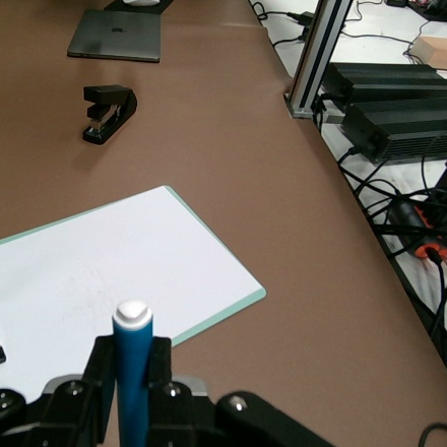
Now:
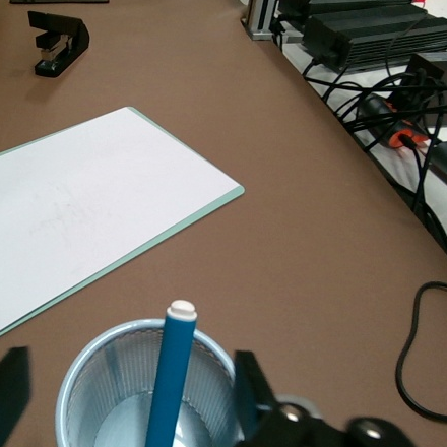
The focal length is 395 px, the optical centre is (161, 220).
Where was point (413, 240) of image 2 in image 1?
[427, 370]
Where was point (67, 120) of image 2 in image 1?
[108, 195]
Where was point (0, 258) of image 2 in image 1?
[34, 342]
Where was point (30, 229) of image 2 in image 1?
[64, 314]
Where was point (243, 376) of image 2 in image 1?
on the gripper
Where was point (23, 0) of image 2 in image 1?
[80, 55]
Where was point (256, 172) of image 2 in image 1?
[280, 273]
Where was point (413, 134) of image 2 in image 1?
[441, 248]
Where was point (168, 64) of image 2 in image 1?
[208, 139]
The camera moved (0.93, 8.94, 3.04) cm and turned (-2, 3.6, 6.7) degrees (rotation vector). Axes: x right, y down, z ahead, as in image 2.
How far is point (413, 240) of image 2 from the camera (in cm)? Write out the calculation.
In image 1: (427, 370)
Lens distortion: small
Without the rotation = (427, 370) rotated by (2, -3.6, -6.7) degrees = (404, 320)
Parallax in y = 320 - 240 = 80 px
Pixels from centre = 320 - 220 = 100 px
Depth = (focal length × move down - pixels from centre × move ahead) / parallax = (395 × 8.94 - 100 × 3.04) / 80 = (3531.3 - 304) / 80 = 3227.3 / 80 = 40.3 cm
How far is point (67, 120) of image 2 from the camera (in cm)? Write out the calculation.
In image 1: (108, 195)
Lens distortion: small
Without the rotation = (108, 195) rotated by (2, -3.6, -6.7) degrees = (79, 189)
Parallax in y = 189 - 120 = 69 px
Pixels from centre = 189 - 220 = -31 px
Depth = (focal length × move down - pixels from centre × move ahead) / parallax = (395 × 8.94 - (-31) × 3.04) / 69 = (3531.3 - (-94.24)) / 69 = 3625.54 / 69 = 52.5 cm
